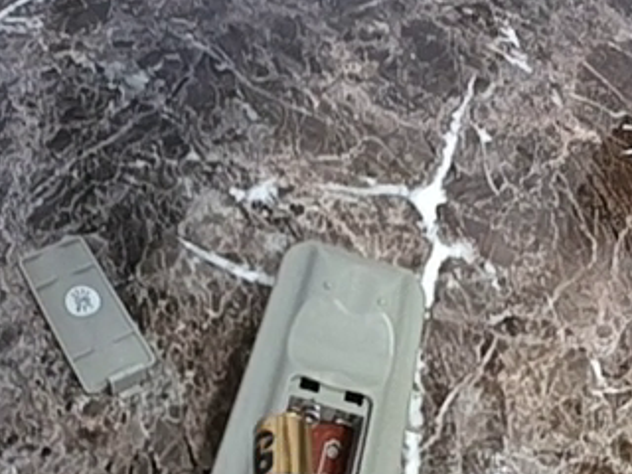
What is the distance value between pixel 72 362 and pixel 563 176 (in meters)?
0.225

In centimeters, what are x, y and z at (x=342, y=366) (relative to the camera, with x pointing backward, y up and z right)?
(-18.7, -3.6, 0.8)

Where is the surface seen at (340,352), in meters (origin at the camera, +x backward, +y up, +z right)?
(-0.190, -0.033, 0.007)

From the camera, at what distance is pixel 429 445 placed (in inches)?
7.92

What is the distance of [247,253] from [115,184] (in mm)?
56

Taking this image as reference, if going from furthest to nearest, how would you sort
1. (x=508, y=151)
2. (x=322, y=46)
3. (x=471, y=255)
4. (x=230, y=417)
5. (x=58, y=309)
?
1. (x=322, y=46)
2. (x=508, y=151)
3. (x=471, y=255)
4. (x=58, y=309)
5. (x=230, y=417)

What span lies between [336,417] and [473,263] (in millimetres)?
98

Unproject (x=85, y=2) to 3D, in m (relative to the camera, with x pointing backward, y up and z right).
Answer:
(-0.313, 0.118, -0.114)

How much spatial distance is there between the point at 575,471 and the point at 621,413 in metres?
0.033

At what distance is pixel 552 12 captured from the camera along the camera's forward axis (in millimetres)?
408

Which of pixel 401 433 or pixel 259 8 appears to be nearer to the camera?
pixel 401 433

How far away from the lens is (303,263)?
0.687ft

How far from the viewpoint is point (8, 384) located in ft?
0.603

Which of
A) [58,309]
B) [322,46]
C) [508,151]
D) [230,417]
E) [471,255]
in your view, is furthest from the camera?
[322,46]

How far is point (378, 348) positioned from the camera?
0.194 m

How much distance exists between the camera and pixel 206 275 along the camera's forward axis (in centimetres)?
22.4

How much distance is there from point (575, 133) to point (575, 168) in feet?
0.097

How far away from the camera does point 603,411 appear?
22.1 centimetres

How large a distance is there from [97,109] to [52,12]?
79 mm

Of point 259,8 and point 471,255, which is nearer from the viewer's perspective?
point 471,255

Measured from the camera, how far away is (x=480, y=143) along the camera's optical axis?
0.301m

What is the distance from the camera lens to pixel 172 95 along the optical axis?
0.279 m

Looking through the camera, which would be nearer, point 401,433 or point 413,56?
point 401,433
